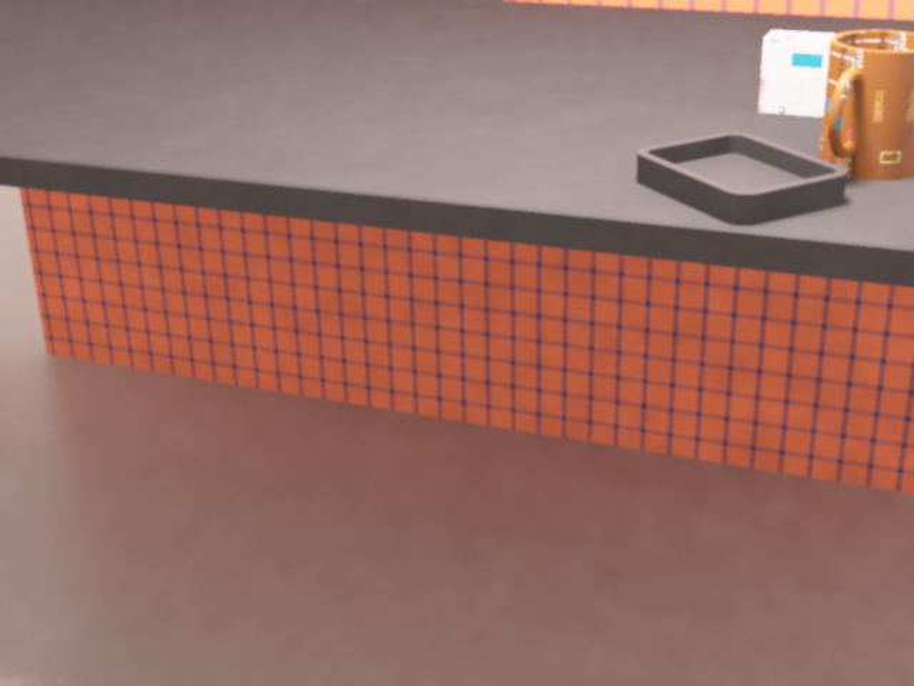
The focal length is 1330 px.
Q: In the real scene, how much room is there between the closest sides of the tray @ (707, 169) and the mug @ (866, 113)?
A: about 1.3 cm
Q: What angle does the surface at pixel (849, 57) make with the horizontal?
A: about 90°
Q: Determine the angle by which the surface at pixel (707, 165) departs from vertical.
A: about 88°
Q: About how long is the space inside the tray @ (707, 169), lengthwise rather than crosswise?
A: about 12.4 cm
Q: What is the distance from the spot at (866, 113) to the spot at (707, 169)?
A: about 12.8 cm
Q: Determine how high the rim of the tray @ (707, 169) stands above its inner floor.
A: about 1.6 cm
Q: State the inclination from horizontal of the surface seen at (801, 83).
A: about 90°
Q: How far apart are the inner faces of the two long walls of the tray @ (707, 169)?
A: about 9.5 cm
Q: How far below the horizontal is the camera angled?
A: about 25°
